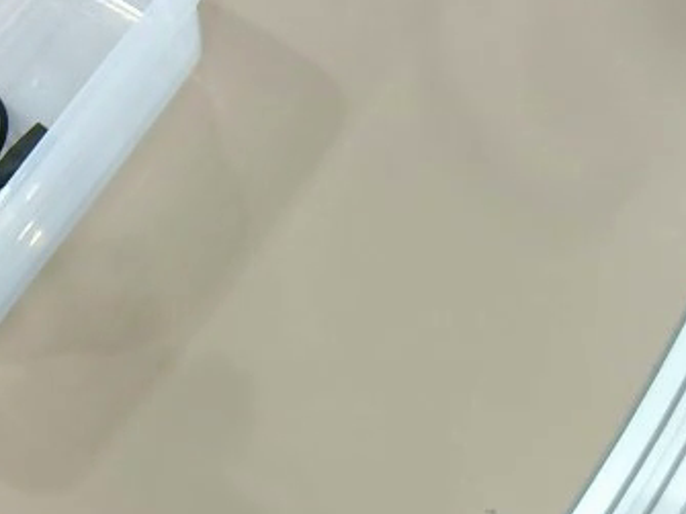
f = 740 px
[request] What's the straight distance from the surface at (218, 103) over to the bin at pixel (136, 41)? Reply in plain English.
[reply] The surface at (218, 103) and the bin at pixel (136, 41) sit about 11.5 cm from each other.
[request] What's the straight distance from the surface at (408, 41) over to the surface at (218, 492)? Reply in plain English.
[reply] The surface at (408, 41) and the surface at (218, 492) sit about 32.1 cm from each other.
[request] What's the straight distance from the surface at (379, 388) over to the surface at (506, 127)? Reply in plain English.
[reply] The surface at (379, 388) and the surface at (506, 127) sit about 18.9 cm from each other.
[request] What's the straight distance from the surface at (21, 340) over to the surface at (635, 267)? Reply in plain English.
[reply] The surface at (21, 340) and the surface at (635, 267) sit about 40.1 cm from each other.
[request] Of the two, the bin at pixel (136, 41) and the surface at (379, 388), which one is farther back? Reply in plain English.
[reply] Ranking the bin at pixel (136, 41) and the surface at (379, 388) by depth, the farther comes out as the surface at (379, 388).
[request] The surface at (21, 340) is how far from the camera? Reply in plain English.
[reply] From the viewpoint of this photo, the surface at (21, 340) is 44.8 cm away.
